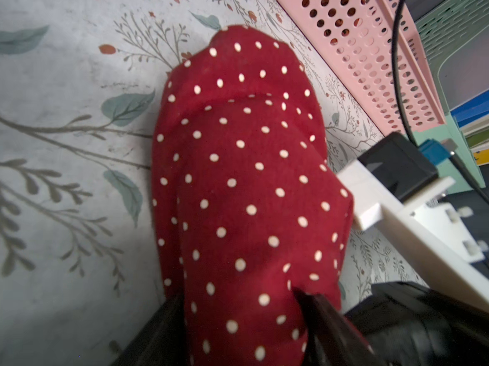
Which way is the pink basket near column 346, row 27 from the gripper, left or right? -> right
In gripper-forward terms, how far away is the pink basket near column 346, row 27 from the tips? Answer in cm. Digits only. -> 24.0
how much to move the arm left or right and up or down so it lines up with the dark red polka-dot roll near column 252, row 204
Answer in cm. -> right by 0.4 / up by 4.7
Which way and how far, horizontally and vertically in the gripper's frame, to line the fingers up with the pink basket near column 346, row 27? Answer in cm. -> right by 12.3 / up by 13.3
